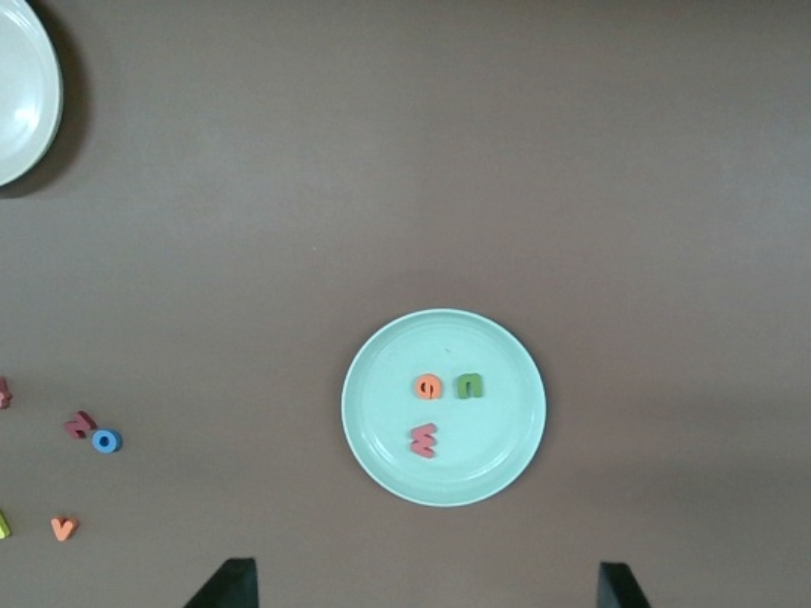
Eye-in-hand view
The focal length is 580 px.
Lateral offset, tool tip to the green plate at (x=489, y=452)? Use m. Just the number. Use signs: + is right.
0.033
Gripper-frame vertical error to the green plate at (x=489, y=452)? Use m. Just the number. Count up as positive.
-0.080
